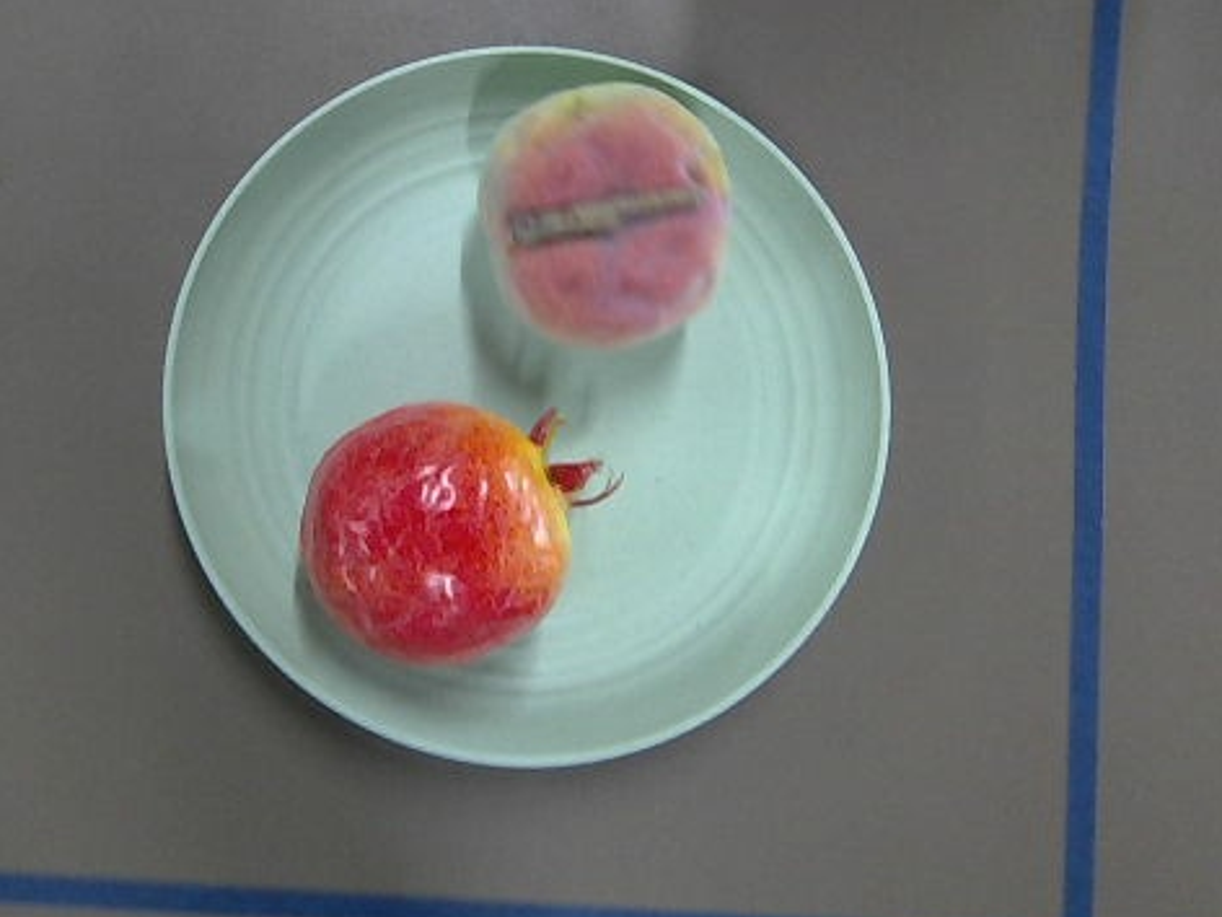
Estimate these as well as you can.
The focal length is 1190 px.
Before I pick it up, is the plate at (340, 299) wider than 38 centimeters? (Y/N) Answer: N
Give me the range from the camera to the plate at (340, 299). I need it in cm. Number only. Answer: 40.5
